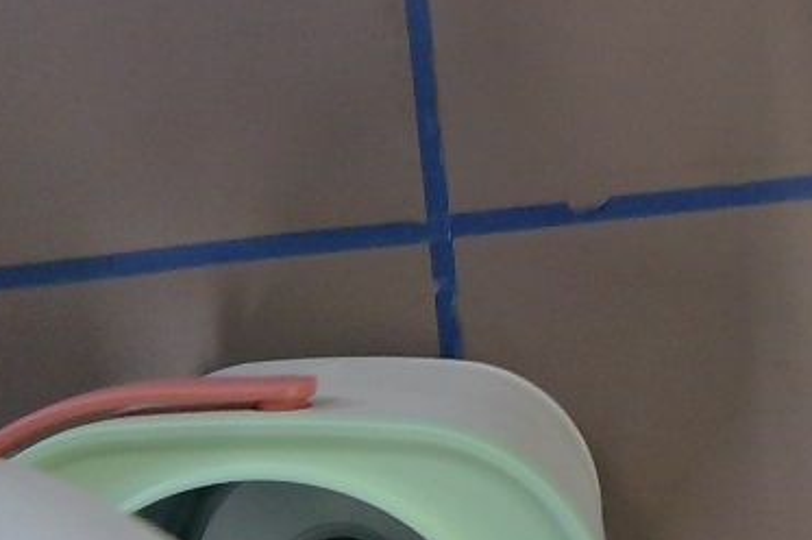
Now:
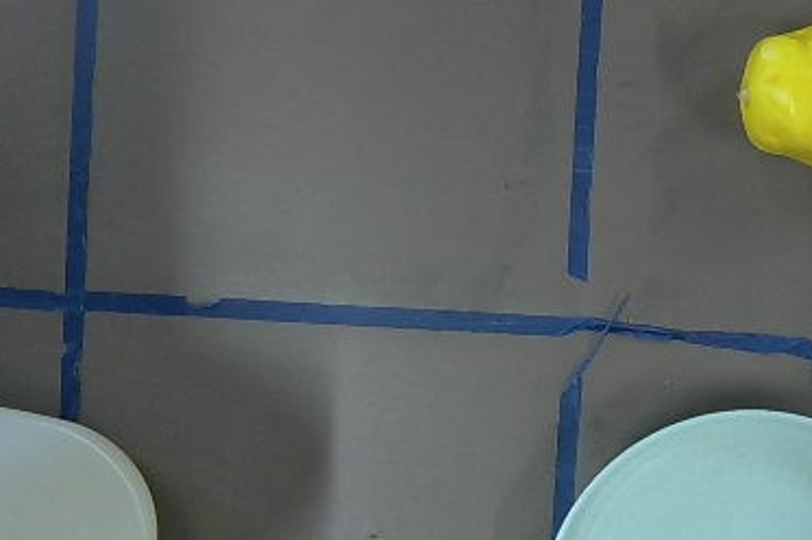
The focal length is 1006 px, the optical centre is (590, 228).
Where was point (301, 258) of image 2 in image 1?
[693, 134]
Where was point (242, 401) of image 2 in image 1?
[650, 313]
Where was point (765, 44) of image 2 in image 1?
out of view
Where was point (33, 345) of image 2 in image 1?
[400, 287]
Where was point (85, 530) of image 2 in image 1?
[570, 465]
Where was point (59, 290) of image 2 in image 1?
[422, 219]
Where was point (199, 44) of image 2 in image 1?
out of view
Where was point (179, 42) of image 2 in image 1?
out of view
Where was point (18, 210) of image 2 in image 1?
[359, 134]
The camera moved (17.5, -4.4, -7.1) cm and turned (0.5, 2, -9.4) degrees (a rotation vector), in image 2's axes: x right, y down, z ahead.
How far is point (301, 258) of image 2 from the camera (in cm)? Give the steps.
In image 1: (693, 134)
Lens distortion: small
Corrected for the turn = (693, 134) rotated by (-0.5, -2, 9.4) degrees = (671, 158)
Parallax in x = 671 - 301 = 370 px
Pixels from centre = 671 - 590 = 81 px
Depth = (focal length * move right - pixels from centre * move ahead) / parallax = (1006 * 17.5 - 81 * (-7.1)) / 370 = (17605 - (-575.1)) / 370 = 18180.1 / 370 = 49.1 cm
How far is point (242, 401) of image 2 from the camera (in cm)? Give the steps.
In image 1: (650, 313)
Lens distortion: small
Corrected for the turn = (650, 313) rotated by (-0.5, -2, 9.4) degrees = (600, 327)
Parallax in x = 600 - 242 = 358 px
Pixels from centre = 600 - 590 = 10 px
Depth = (focal length * move right - pixels from centre * move ahead) / parallax = (1006 * 17.5 - 10 * (-7.1)) / 358 = (17605 - (-71)) / 358 = 17676 / 358 = 49.4 cm
